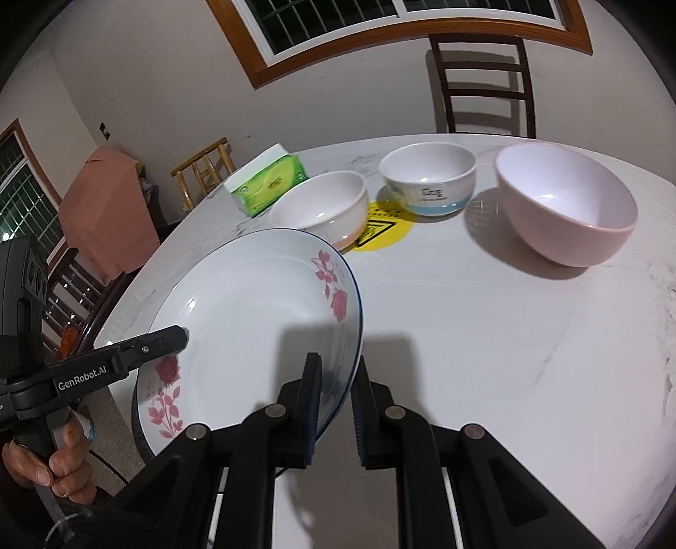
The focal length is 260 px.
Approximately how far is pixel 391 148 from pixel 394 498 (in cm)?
53.5

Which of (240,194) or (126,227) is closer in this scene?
(240,194)

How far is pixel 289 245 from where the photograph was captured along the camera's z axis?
6.73 inches

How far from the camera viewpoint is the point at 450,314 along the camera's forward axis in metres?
0.20

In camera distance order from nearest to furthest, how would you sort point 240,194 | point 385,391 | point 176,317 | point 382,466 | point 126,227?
1. point 382,466
2. point 385,391
3. point 176,317
4. point 240,194
5. point 126,227

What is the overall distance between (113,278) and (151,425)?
2.39 metres

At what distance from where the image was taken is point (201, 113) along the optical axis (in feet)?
3.73

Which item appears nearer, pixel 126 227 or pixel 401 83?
pixel 401 83

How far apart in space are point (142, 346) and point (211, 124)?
1.60 metres

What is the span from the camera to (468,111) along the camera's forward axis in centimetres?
74.6

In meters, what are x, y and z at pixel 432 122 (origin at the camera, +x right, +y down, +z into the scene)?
(0.409, -0.705, 0.853)

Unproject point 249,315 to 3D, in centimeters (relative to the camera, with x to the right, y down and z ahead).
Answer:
(-6.0, 1.6, 17.9)

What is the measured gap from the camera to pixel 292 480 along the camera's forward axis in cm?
15.5

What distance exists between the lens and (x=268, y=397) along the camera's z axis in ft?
0.47

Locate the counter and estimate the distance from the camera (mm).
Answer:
(486, 338), 174 mm

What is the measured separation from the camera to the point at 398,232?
284 mm

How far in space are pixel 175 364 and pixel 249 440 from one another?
144 millimetres

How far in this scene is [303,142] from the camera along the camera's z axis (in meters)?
1.15
